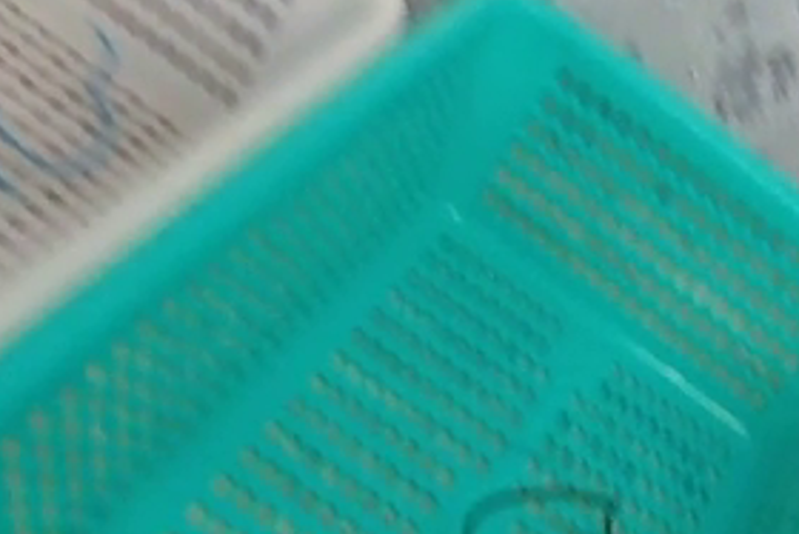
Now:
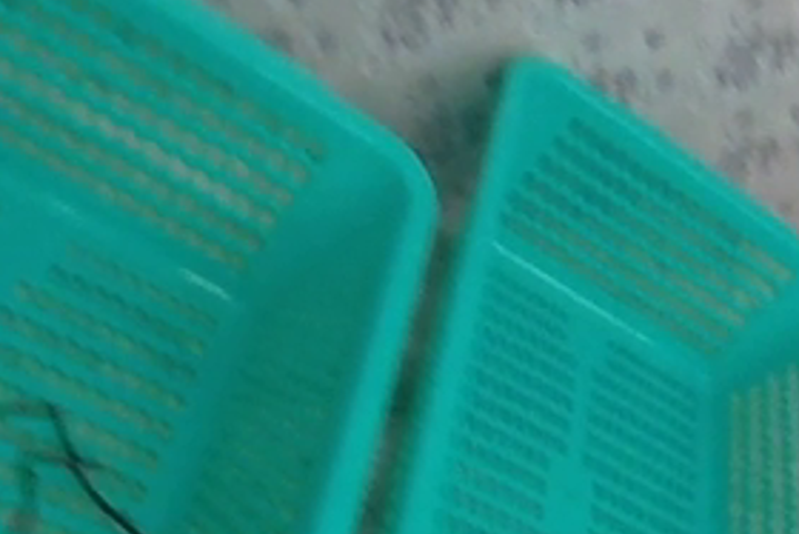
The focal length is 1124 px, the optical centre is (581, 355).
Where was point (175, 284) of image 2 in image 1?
[698, 412]
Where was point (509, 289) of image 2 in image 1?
out of view
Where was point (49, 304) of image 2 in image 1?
[597, 415]
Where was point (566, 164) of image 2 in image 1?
out of view
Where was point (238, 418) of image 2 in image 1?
out of view
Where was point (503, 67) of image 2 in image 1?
out of view
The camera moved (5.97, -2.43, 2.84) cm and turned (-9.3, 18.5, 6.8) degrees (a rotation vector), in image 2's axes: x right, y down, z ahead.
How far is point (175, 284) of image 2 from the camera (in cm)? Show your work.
Same point in image 1: (698, 412)
Lens distortion: small
Corrected for the turn = (698, 412) rotated by (9.3, -18.5, -6.8) degrees = (325, 235)
Disparity in x = 325 - 175 = 150 px
Pixels from centre = 325 - 581 = -256 px
Depth = (focal length * move right - pixels from centre * move ahead) / disparity = (1124 * 5.97 - (-256) * 2.84) / 150 = (6710.28 - (-727.04)) / 150 = 7437.32 / 150 = 49.6 cm
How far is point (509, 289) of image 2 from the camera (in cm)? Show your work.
Same point in image 1: out of view, so can't triangulate
Depth by eye: about 63.3 cm
